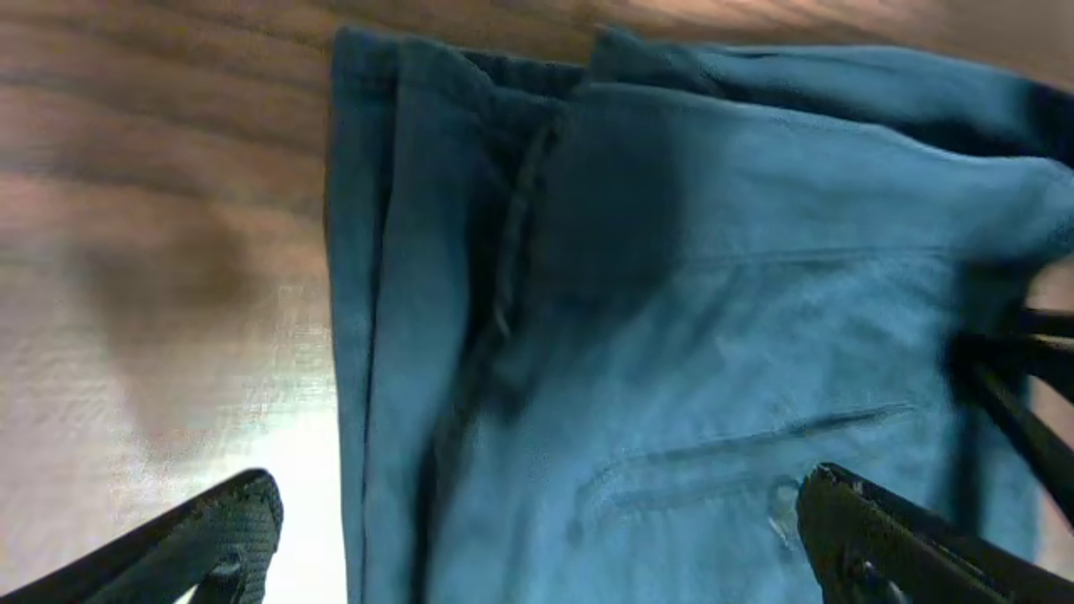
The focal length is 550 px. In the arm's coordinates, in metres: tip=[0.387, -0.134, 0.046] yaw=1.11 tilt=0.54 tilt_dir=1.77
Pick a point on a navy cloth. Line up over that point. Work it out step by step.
Navy cloth: pixel (677, 242)
Where the gripper would land: (446, 401)
Error right in the picture ≈ 0.071 m
Error up in the picture ≈ 0.043 m
Picture right, in the arm's axes = (cos(yaw), sin(yaw)) = (cos(1.11), sin(1.11)) = (0.445, 0.896)
Picture up, in the arm's axes = (-sin(yaw), cos(yaw)) = (-0.896, 0.445)
Move = error right × picture right + error up × picture up = 0.071 × (0.445, 0.896) + 0.043 × (-0.896, 0.445) = (-0.007, 0.083) m
Target = tip + move = (0.387, -0.134) + (-0.007, 0.083) = (0.380, -0.051) m
Length of the move = √((-0.007)² + 0.083²) = 0.083 m
Lined up already (within 0.02 m)? 0.083 ≥ 0.02, so no
